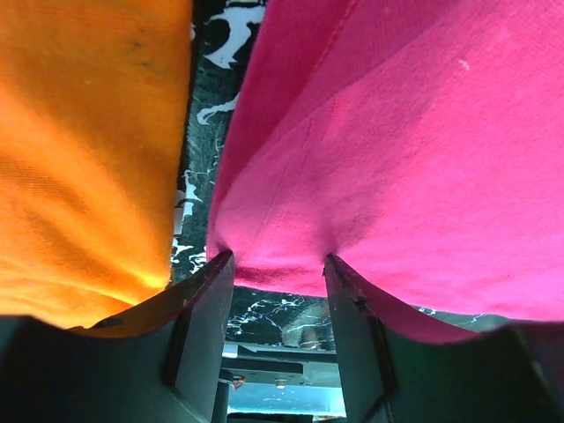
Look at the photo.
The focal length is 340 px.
Relative to the camera, the spot at pixel [217, 302] sits at a depth of 5 inches.
Measured from the camera, the spot at pixel [389, 278] is 6 inches away.
The distance from the camera to the spot at pixel [278, 17] is 3 inches.
